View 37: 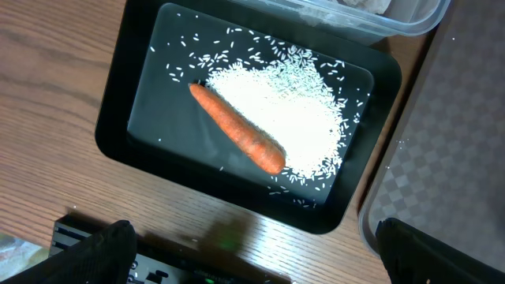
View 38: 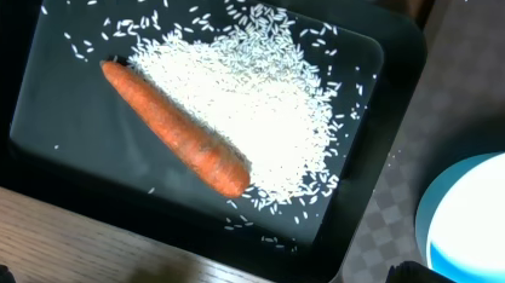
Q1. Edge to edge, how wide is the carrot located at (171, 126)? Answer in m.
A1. 0.027 m

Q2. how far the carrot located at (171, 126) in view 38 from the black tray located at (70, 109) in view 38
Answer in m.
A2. 0.083 m

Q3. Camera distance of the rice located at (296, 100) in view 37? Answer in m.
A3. 0.279 m

